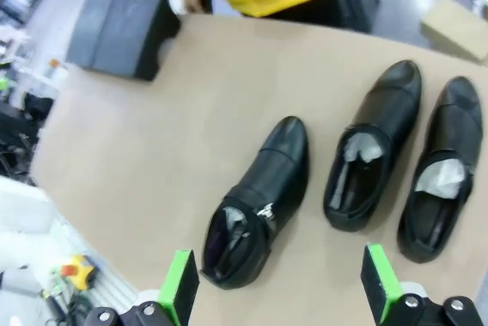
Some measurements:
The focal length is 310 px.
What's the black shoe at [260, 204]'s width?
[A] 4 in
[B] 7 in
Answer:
[A]
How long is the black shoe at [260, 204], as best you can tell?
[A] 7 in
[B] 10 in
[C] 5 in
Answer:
[B]
